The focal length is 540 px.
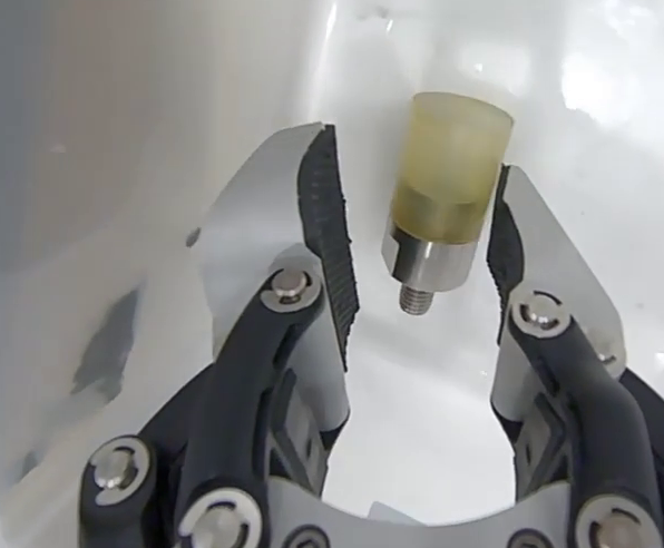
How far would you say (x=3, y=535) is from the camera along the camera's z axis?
12.0 centimetres

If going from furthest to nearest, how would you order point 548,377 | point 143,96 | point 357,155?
point 357,155
point 143,96
point 548,377

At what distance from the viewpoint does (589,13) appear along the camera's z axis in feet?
0.36

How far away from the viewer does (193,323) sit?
15.9cm

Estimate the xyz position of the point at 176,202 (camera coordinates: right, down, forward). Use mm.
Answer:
(-35, -16, 125)

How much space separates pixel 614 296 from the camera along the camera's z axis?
0.463 feet

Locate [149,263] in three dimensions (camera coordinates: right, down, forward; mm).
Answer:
(-40, -3, 126)

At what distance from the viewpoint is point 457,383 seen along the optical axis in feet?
0.57

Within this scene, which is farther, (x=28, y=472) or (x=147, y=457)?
(x=28, y=472)

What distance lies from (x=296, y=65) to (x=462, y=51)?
4.4cm

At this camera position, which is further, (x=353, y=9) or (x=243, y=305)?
(x=353, y=9)

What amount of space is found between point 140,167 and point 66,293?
0.03 m

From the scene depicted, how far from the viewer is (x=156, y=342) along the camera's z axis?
145mm

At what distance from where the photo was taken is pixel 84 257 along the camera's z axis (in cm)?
10.6

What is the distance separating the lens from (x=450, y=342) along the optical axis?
0.549 ft

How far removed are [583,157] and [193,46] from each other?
0.10 metres

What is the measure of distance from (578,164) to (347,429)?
0.12m
